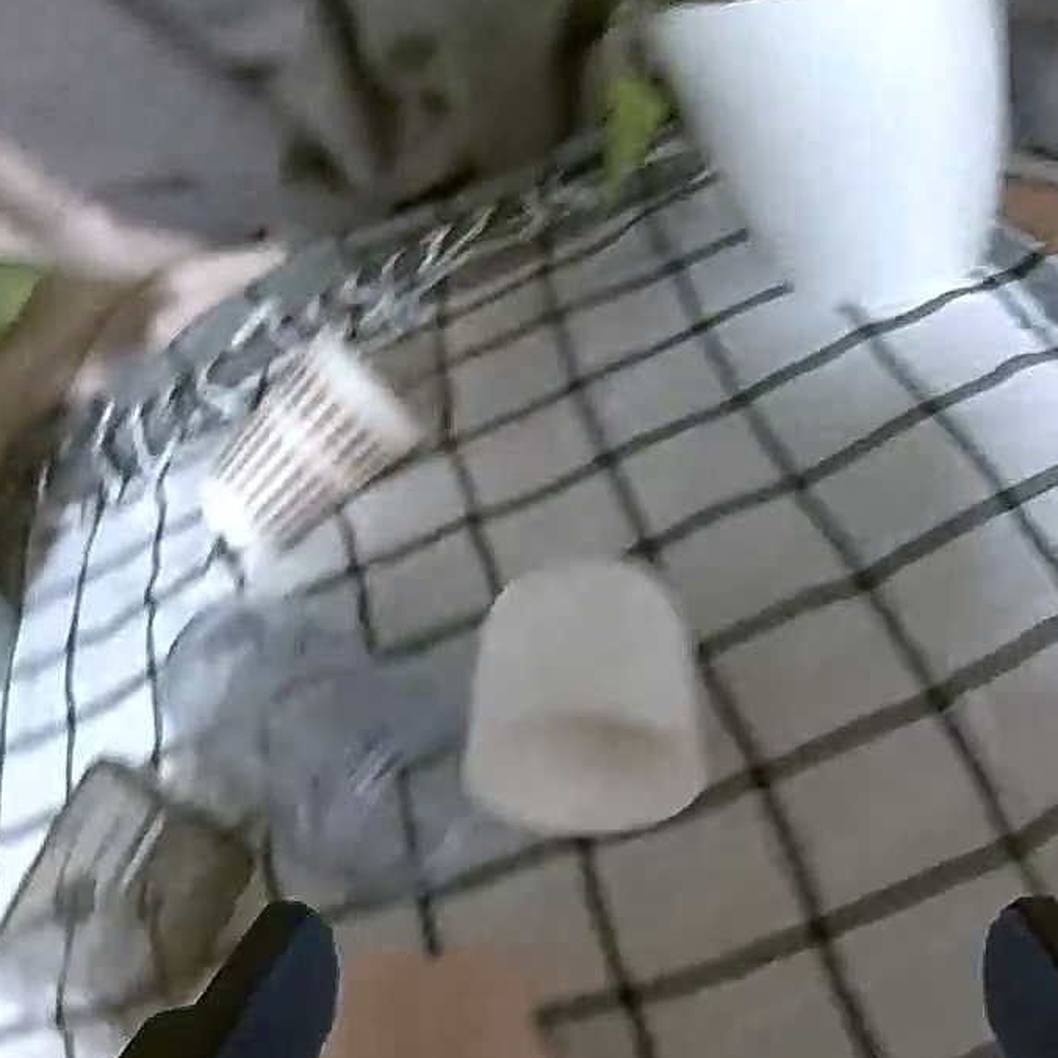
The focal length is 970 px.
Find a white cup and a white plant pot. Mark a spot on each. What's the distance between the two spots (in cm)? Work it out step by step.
White cup: at (587, 739), depth ≈ 25.8 cm
White plant pot: at (849, 110), depth ≈ 30.0 cm
Offset across the image ≈ 23.3 cm
Depth offset = 30.0 − 25.8 = 4.2 cm
Distance = √(offset across the image² + depth offset²) = √(23.3² + 4.2²) = 23.7 cm
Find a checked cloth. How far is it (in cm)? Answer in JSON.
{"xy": [1040, 604], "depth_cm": 29.0}
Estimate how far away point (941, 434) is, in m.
0.34
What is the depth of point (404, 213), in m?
0.49
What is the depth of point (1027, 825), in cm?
25.6
